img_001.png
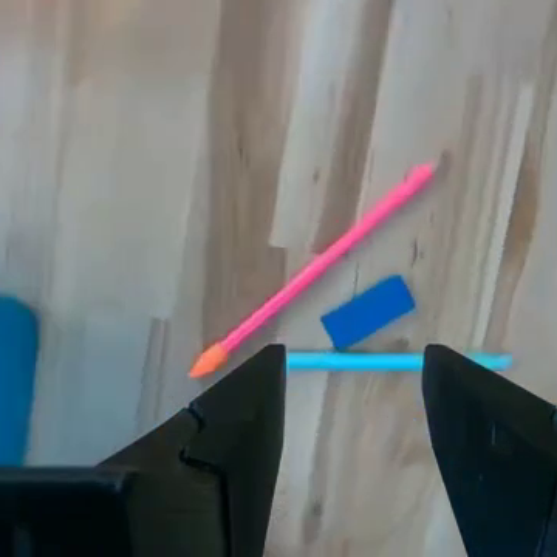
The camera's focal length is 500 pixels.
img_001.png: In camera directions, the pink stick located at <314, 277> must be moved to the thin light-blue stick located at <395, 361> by 0.05 meters right, 0.05 meters down and 0.01 meters forward.
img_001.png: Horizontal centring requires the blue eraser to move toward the left.
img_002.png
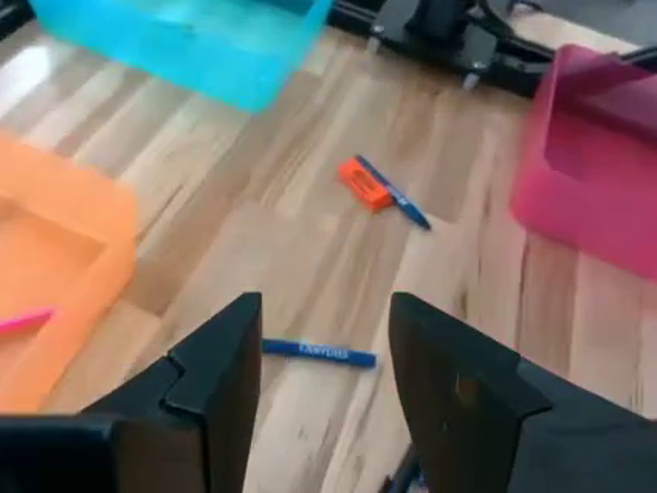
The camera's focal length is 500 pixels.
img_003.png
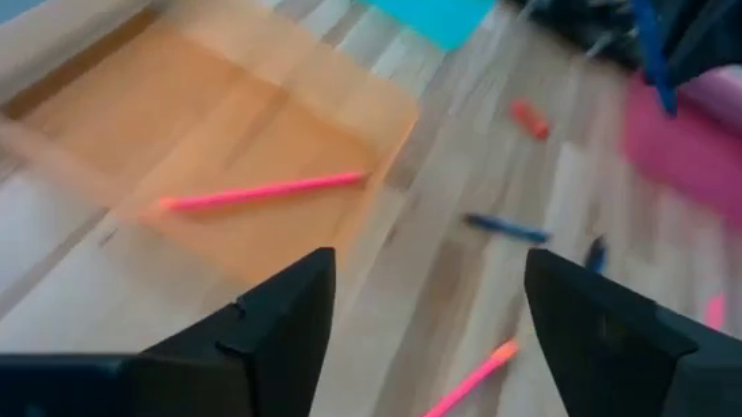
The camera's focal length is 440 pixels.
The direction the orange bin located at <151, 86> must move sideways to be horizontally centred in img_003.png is right.
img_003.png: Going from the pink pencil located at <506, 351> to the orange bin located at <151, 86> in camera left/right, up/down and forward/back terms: 0.29 meters left, 0.21 meters up and 0.02 meters forward.
